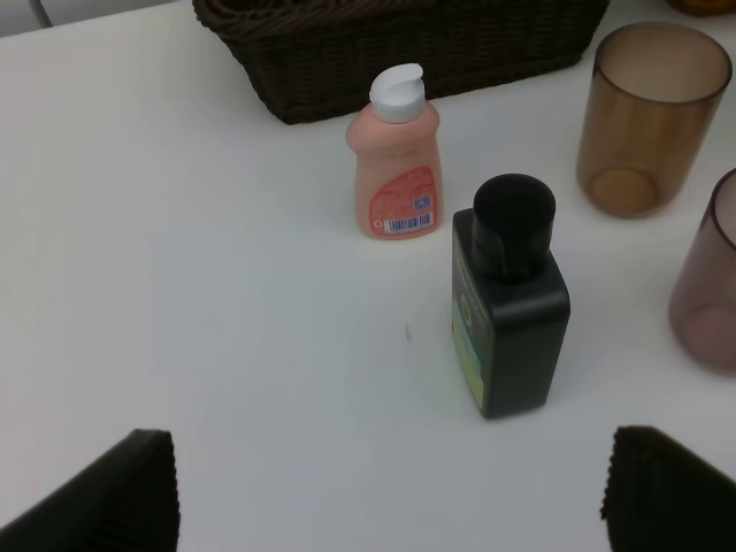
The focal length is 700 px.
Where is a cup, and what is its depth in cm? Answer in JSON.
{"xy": [660, 74], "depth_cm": 41.1}
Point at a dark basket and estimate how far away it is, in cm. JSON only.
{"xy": [313, 56], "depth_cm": 46.6}
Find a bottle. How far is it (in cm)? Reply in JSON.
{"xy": [510, 290], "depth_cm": 28.9}
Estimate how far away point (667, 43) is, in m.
0.396
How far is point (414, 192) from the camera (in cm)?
42.1
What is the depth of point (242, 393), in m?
0.397
